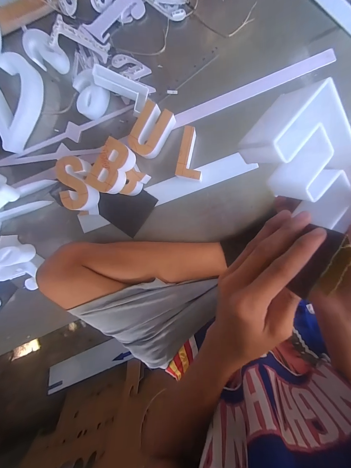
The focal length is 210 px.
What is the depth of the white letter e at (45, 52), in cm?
48.4
